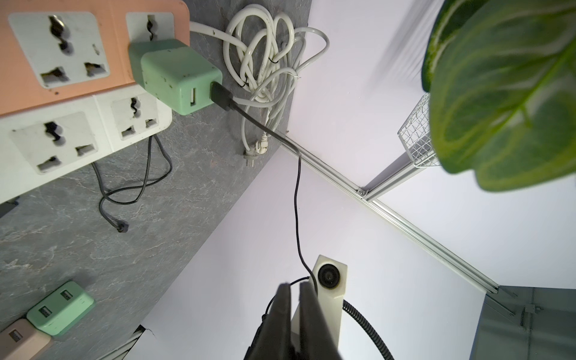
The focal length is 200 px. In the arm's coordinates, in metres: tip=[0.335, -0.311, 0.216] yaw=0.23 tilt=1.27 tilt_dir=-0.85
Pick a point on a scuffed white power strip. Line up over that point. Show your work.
Scuffed white power strip: pixel (52, 138)
Spot straight below the gripper: left of the picture
Offset right in the picture ≈ -0.016 m (as if seen from straight overhead; perspective puts the point's pixel right of the landing spot)
Offset up in the picture ≈ -0.019 m
Picture right, in the arm's axes = (cos(yaw), sin(yaw)) = (cos(0.23), sin(0.23)) = (0.974, 0.228)
Picture up, in the arm's axes = (-sin(yaw), cos(yaw)) = (-0.228, 0.974)
Move = offset right × picture right + offset up × picture up = -0.016 × (0.974, 0.228) + (-0.019) × (-0.228, 0.974) = (-0.011, -0.022) m
Target = tip + move = (0.335, -0.311) + (-0.011, -0.022) = (0.324, -0.333) m
Length of the move = √((-0.011)² + (-0.022)²) = 0.025 m
Lined up to begin with (within 0.02 m)? 0.025 ≥ 0.02, so no
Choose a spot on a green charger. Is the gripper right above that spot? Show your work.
Green charger: pixel (172, 71)
Spot straight below the gripper: left of the picture
Offset right in the picture ≈ 0.057 m
Offset up in the picture ≈ -0.020 m
Picture right, in the arm's axes = (cos(yaw), sin(yaw)) = (cos(0.23), sin(0.23)) = (0.974, 0.228)
Picture up, in the arm's axes = (-sin(yaw), cos(yaw)) = (-0.228, 0.974)
Move = offset right × picture right + offset up × picture up = 0.057 × (0.974, 0.228) + (-0.020) × (-0.228, 0.974) = (0.060, -0.006) m
Target = tip + move = (0.335, -0.311) + (0.060, -0.006) = (0.395, -0.317) m
Length of the move = √(0.060² + (-0.006)²) = 0.060 m
Lined up (within 0.02 m)? 0.060 ≥ 0.02, so no
